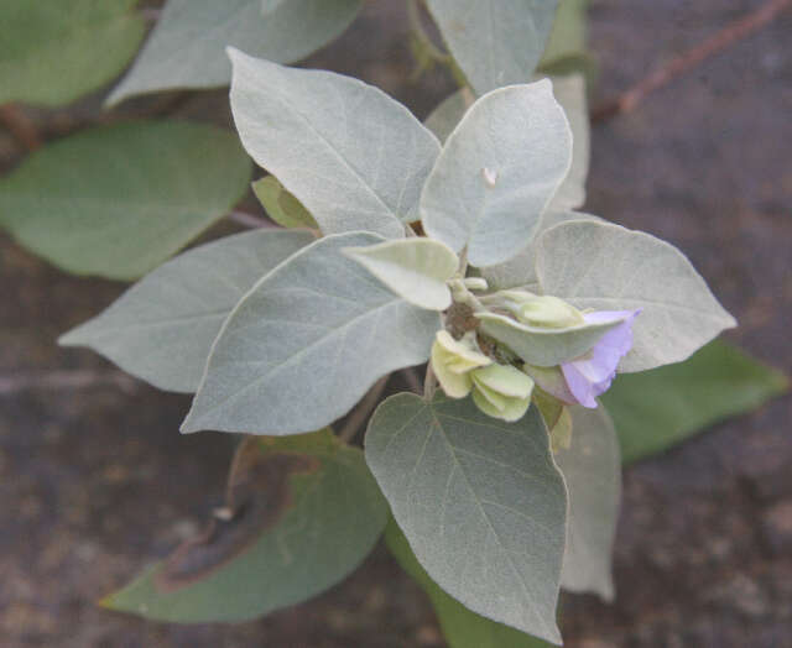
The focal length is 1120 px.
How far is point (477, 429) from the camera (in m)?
0.281
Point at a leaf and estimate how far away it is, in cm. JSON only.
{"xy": [267, 536], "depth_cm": 36.1}
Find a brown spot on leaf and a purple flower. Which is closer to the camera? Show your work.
Brown spot on leaf: pixel (238, 513), depth ≈ 35.9 cm
Purple flower: pixel (599, 358), depth ≈ 25.8 cm
Comparison: 25.8 < 35.9
Answer: purple flower
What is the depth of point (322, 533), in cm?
35.7
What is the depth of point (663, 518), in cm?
48.0
